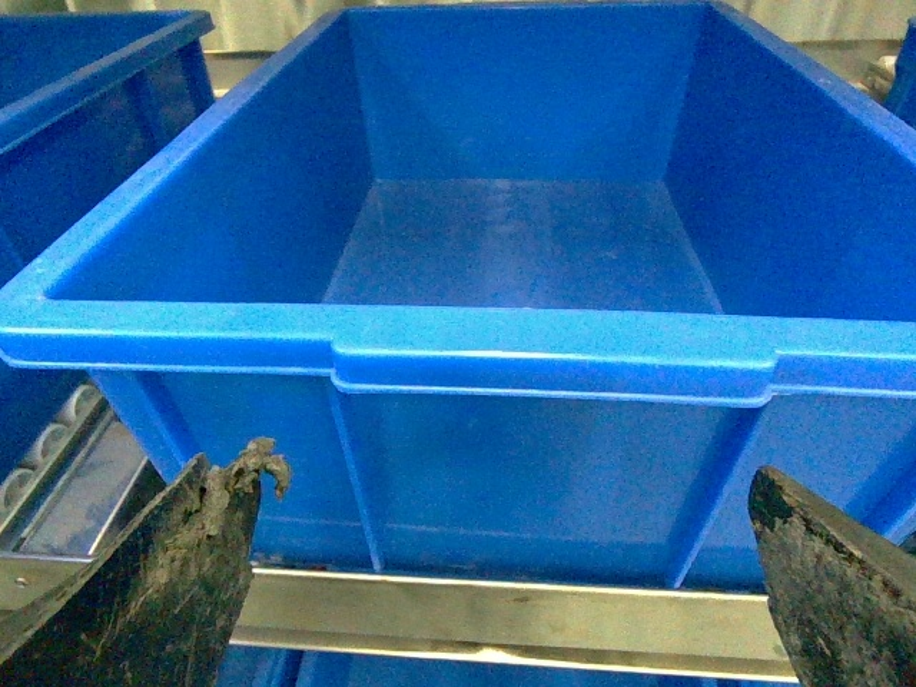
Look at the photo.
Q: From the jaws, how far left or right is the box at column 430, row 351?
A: Best guess: 0.6 inches left.
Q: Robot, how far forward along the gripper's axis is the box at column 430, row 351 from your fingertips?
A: 2.1 inches more.
